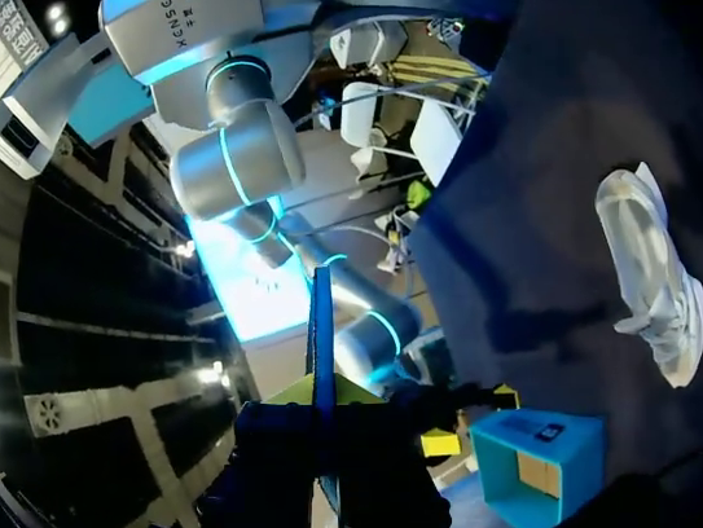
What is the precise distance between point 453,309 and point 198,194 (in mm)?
799

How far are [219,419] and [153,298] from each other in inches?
124.84

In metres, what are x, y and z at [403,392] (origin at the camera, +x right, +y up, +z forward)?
(0.079, -0.186, 0.363)

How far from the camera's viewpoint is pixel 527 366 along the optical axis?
20.51 inches

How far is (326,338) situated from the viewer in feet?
0.359

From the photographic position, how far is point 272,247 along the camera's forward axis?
0.554m

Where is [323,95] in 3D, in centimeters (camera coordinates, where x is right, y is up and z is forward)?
(-22.2, 152.4, 212.2)

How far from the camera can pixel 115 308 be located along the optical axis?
3.337m

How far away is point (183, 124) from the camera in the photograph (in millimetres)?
448

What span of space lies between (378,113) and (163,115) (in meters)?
2.474

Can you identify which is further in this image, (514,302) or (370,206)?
(370,206)

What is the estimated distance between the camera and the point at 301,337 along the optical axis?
224.3 cm

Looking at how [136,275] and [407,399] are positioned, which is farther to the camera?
[136,275]

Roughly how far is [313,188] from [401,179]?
0.789 metres

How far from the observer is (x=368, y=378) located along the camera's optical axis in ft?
1.507

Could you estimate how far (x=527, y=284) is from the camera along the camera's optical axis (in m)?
0.486

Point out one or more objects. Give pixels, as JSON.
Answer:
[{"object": "insole", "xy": [321, 329]}]
